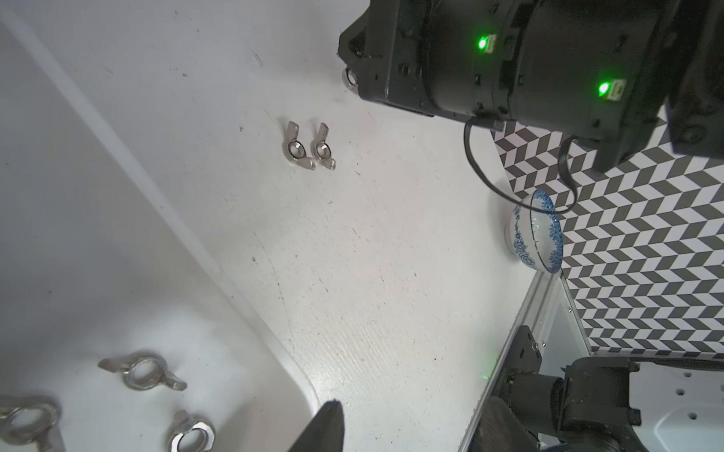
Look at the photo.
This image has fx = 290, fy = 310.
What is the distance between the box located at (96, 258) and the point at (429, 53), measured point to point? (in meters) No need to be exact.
0.19

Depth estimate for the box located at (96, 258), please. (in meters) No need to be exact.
0.15

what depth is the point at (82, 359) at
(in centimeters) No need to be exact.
14

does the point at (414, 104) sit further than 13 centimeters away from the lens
Yes.

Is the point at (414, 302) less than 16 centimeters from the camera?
No.

